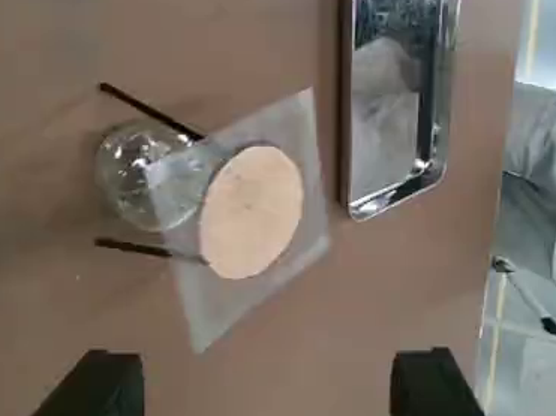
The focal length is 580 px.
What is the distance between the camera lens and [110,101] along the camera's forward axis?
403 millimetres

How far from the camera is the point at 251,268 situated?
1.173 feet

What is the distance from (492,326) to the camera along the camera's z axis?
9.513ft

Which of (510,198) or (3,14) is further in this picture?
(510,198)

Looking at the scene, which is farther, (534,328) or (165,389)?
(534,328)

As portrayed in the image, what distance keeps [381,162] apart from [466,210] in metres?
0.27

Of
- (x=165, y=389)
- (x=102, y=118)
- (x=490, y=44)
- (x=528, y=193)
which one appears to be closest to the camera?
(x=102, y=118)

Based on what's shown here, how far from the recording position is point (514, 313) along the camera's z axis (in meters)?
2.89

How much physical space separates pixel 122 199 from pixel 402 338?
544mm

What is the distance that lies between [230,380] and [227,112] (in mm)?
262

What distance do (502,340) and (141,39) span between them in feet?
9.43

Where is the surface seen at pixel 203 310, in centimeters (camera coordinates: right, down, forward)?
(-4.2, 5.9, 33.9)

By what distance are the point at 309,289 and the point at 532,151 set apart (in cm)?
62.2

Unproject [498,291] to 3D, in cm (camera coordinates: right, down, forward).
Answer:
(116.7, 44.0, 303.1)

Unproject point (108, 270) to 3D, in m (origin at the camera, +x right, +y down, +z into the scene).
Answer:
(-0.125, 0.046, 0.438)

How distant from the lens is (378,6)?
585 mm

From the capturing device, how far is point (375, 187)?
667 mm

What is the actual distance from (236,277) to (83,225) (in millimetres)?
131

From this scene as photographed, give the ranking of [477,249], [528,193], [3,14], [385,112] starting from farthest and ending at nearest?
[528,193], [477,249], [385,112], [3,14]

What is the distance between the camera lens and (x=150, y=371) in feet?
1.62

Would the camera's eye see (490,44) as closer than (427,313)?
Yes

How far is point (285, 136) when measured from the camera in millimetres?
353

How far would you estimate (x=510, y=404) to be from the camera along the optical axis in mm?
2937
